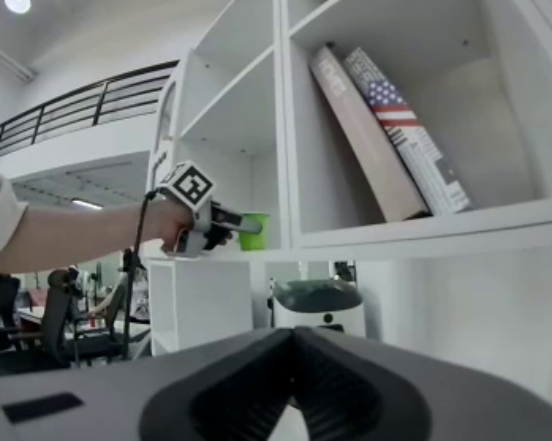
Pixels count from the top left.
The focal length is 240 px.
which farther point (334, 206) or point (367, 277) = point (367, 277)
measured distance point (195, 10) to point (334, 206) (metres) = 3.92
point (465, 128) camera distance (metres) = 0.32
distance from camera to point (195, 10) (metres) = 2.59
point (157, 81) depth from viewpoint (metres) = 2.58
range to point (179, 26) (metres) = 2.59
